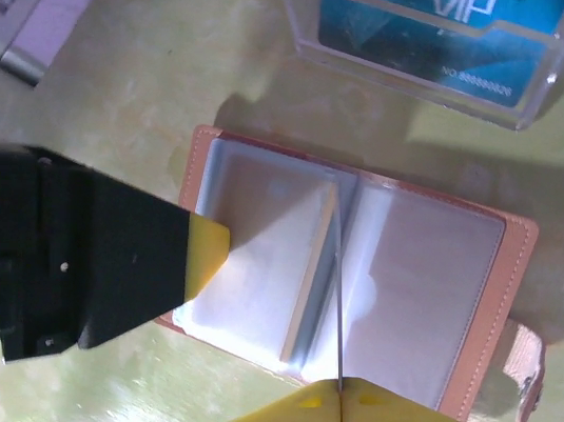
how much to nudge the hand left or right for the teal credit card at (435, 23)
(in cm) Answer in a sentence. Seen from the wrist camera, the teal credit card at (435, 23) is offset from the fingertips by 3.5 centimeters to the right.
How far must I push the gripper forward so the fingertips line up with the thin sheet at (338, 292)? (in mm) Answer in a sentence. Moving straight along its axis, the tool tip reaches the level of the thin sheet at (338, 292) after 83 millimeters.
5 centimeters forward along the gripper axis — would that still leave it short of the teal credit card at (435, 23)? Yes
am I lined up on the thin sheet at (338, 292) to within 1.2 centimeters No
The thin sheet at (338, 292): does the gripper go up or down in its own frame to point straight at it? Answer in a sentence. In the tool frame, the vertical direction toward the thin sheet at (338, 292) is down.
